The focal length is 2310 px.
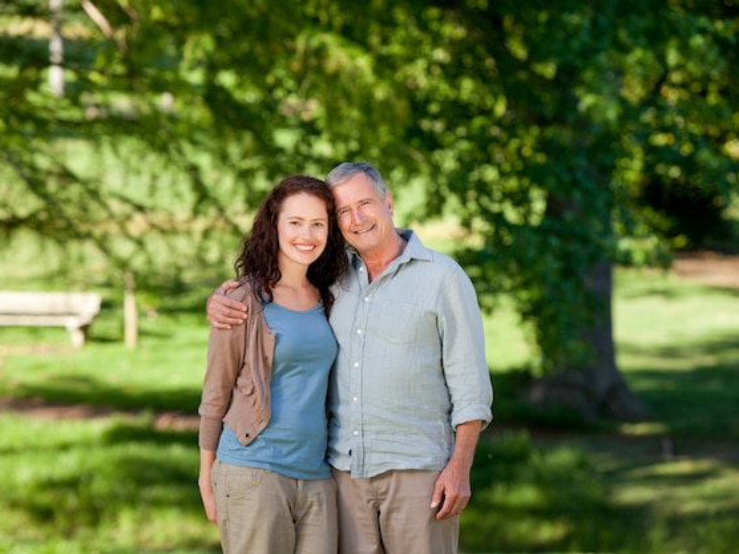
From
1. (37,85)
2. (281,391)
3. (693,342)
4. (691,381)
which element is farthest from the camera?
(693,342)

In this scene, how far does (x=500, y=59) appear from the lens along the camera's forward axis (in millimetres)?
20468

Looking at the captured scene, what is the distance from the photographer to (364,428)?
6.29 m

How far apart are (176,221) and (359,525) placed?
11569 millimetres

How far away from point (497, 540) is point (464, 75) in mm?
5682

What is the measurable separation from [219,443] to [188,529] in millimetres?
10177

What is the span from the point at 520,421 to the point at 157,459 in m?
8.61

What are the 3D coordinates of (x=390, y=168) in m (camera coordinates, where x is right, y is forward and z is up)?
(0.15, 16.80, 0.79)

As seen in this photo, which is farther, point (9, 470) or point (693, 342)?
point (693, 342)

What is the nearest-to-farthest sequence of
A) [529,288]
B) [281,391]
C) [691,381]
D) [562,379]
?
[281,391], [529,288], [562,379], [691,381]

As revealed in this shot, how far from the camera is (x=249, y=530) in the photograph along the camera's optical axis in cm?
608

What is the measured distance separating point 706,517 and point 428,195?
3.50m

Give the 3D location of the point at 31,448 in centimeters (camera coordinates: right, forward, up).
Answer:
(-302, 2062, -153)

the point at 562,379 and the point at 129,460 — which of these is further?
the point at 562,379

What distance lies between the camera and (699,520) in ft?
57.2

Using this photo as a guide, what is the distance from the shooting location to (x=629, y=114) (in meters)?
18.0

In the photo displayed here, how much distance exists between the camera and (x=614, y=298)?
48273mm

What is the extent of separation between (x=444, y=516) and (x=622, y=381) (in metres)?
22.9

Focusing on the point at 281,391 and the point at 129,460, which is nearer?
the point at 281,391

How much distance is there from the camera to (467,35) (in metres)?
21.4

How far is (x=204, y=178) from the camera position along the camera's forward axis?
57.4 ft

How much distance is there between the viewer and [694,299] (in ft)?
156

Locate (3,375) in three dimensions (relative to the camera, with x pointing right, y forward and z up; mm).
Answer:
(-4934, 31118, -1325)
